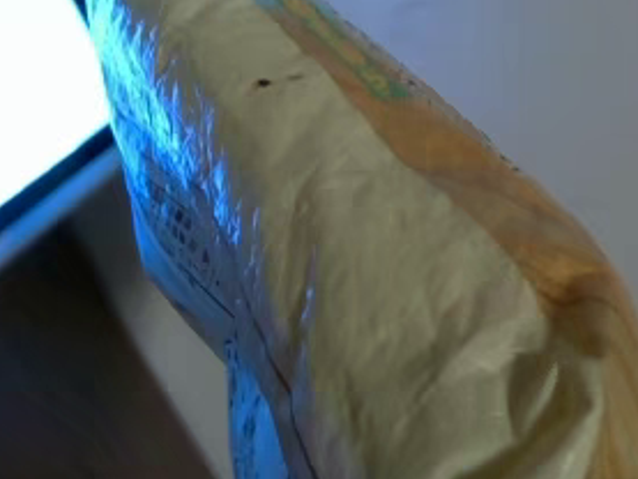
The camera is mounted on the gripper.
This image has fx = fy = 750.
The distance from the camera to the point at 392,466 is 6.5 centimeters.
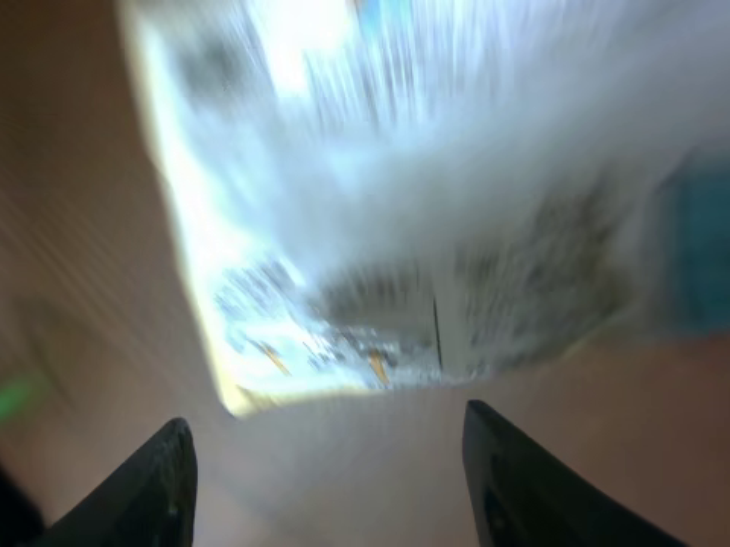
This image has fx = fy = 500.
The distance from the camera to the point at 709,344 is 13.2 centimeters.
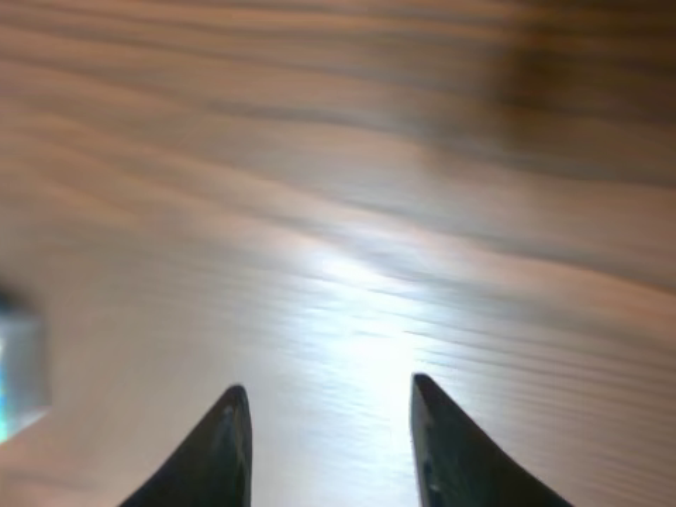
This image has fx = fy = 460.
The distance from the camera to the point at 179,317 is 19.8 centimeters.
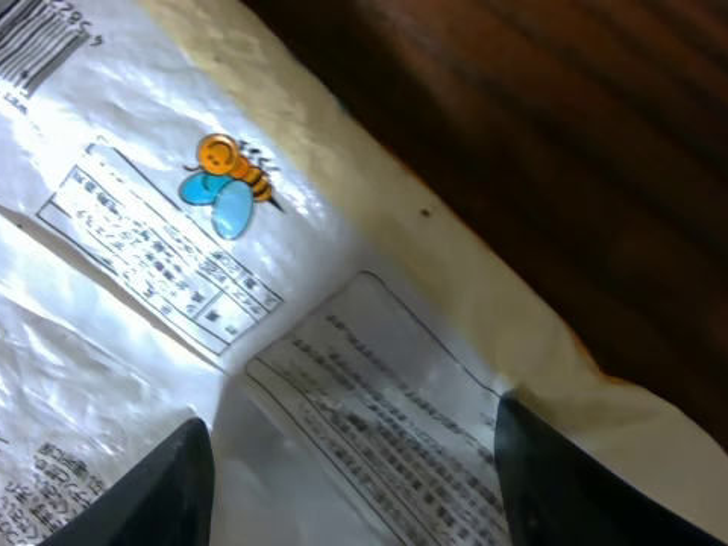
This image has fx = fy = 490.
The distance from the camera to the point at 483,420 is 9.1 centimeters.
